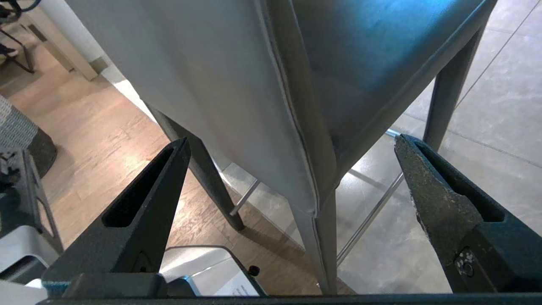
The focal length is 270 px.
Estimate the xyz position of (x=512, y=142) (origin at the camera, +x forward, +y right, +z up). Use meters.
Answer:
(0.825, 0.734, 0.032)

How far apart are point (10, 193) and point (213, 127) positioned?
1.261ft

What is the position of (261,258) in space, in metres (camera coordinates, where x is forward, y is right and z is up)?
(0.783, -0.034, -0.303)

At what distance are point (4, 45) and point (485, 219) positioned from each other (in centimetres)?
364.8

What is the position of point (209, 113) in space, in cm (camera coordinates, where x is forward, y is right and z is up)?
(26.9, -6.3, 3.9)

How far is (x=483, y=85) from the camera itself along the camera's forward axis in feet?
3.196

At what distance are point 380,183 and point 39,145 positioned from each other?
1.575 m

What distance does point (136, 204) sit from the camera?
0.088 m

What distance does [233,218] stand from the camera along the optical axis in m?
0.809

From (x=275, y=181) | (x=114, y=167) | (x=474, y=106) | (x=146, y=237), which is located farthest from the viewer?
(x=114, y=167)

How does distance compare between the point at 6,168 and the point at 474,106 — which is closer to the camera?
the point at 6,168

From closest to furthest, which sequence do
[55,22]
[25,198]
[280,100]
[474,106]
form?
[280,100]
[25,198]
[474,106]
[55,22]

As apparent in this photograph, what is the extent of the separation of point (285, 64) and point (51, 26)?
207.4cm

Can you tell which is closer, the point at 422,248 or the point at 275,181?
the point at 275,181

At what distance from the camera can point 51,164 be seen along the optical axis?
137.7 centimetres

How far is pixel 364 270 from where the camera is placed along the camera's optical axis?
0.708 metres

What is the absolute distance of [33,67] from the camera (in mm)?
2209

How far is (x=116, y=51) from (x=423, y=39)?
0.382 meters

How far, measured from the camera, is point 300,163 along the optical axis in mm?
211

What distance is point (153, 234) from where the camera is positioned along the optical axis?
0.085 metres

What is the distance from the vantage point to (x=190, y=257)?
602mm

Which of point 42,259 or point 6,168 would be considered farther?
point 6,168

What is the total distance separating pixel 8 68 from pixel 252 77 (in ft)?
10.692
